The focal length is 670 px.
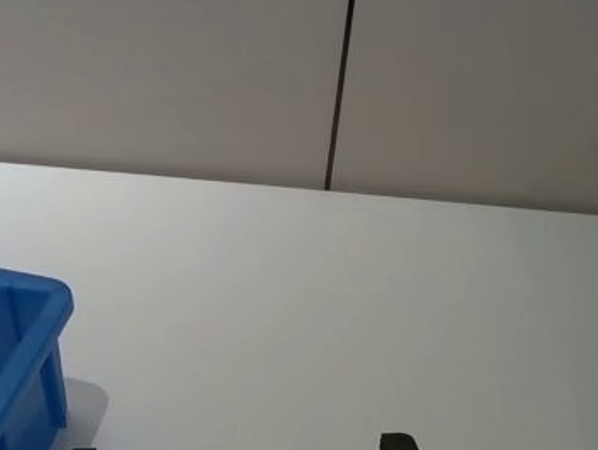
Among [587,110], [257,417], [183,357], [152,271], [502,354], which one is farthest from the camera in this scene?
[587,110]

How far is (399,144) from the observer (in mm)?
512

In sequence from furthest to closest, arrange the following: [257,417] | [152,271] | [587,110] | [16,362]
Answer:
[587,110] > [152,271] > [257,417] > [16,362]

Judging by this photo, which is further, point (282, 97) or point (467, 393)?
point (282, 97)

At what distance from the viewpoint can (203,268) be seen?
41.9cm

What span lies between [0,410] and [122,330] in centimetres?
14.3

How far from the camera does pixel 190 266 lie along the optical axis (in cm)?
41.9

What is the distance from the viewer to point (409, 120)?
50.1 cm

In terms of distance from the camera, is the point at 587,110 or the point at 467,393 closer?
the point at 467,393

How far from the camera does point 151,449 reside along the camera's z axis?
303 millimetres

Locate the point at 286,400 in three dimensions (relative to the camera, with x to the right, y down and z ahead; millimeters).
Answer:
(-7, 90, 339)

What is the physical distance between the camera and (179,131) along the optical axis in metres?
0.51

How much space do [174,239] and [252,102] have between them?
0.12 metres

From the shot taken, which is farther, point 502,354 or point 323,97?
point 323,97

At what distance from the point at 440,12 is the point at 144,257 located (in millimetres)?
250

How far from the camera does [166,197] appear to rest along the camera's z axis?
19.07 inches

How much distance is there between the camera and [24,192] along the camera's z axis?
0.47 metres

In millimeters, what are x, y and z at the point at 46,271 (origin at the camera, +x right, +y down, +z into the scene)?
(-159, 29, 403)

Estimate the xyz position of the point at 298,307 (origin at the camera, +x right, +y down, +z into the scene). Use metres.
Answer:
(-0.001, 0.049, 0.399)

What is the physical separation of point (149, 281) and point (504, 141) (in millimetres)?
275

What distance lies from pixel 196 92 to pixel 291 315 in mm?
197

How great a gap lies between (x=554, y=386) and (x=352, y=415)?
117 millimetres

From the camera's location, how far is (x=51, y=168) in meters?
0.51
